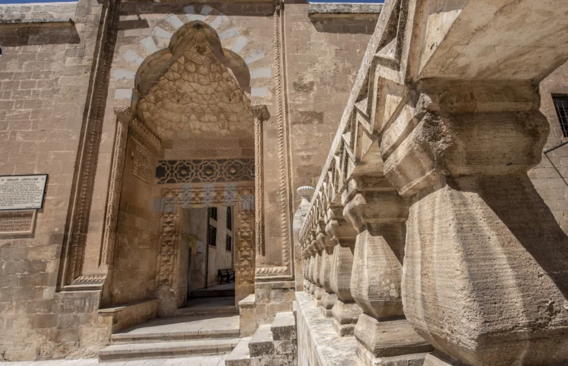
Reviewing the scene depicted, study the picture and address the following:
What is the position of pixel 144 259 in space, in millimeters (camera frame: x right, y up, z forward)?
(-2945, -1605, 6355)

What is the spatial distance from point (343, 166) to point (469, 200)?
0.66 meters

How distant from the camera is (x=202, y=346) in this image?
4.59 metres

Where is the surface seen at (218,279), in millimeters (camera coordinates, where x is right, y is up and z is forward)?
(-2703, -3969, 12445)

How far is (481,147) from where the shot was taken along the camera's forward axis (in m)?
0.64

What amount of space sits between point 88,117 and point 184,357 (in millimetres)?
4536

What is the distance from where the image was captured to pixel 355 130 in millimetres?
1050

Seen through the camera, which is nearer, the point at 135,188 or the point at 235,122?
the point at 135,188

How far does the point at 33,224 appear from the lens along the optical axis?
5.00 meters

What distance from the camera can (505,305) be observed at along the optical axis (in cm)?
53

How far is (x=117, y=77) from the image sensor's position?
19.8 ft

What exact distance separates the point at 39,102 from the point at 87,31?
1743 mm

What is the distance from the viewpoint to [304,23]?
641cm

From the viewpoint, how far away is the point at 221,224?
1360cm

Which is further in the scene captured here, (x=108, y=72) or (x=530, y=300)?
(x=108, y=72)

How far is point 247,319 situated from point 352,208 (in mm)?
4368

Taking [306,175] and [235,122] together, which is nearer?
[306,175]

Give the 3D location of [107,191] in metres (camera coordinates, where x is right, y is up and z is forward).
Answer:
(-3.13, -0.15, 5.36)

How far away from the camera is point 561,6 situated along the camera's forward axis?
1.61 feet

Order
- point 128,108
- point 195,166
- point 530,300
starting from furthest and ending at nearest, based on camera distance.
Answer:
point 195,166
point 128,108
point 530,300

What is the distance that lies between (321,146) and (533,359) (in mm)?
5087

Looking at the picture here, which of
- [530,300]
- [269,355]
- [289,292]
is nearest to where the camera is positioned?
[530,300]

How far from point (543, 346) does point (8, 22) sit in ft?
29.1
